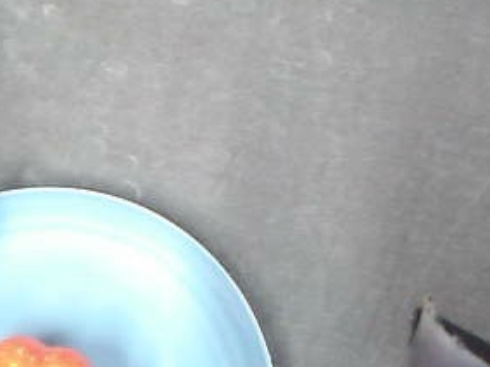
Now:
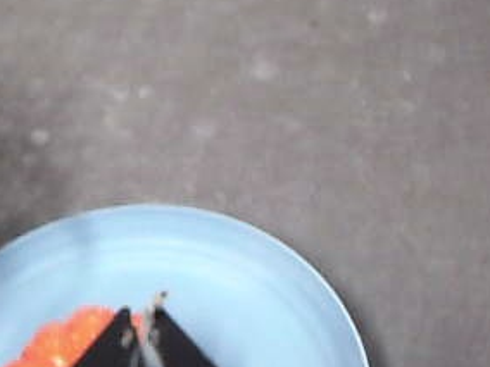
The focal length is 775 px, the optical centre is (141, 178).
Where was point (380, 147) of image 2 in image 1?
[297, 108]
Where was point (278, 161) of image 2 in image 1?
[193, 117]
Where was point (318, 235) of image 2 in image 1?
[230, 212]
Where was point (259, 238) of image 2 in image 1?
[176, 234]
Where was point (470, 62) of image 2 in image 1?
[393, 5]
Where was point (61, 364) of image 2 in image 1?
out of view
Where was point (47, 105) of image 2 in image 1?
out of view
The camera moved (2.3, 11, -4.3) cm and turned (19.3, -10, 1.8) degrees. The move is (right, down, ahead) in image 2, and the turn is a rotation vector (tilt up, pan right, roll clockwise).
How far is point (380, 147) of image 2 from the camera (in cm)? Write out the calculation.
Same point in image 1: (297, 108)
Lens distortion: small
Corrected for the turn = (297, 108) rotated by (-19.3, 10, -1.8) degrees = (454, 370)
Shift in y = 370 - 147 = 223 px
Pixels from centre = 370 - 178 = 192 px
Depth = (focal length * move down - pixels from centre * move ahead) / shift = (775 * 11 - 192 * (-4.3)) / 223 = (8525 - (-825.6)) / 223 = 9350.6 / 223 = 41.9 cm
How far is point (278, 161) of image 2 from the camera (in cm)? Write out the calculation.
Same point in image 1: (193, 117)
Lens distortion: small
Corrected for the turn = (193, 117) rotated by (-19.3, 10, -1.8) degrees = (339, 381)
Shift in y = 381 - 161 = 220 px
Pixels from centre = 381 - 178 = 203 px
Depth = (focal length * move down - pixels from centre * move ahead) / shift = (775 * 11 - 203 * (-4.3)) / 220 = (8525 - (-872.9)) / 220 = 9397.9 / 220 = 42.7 cm
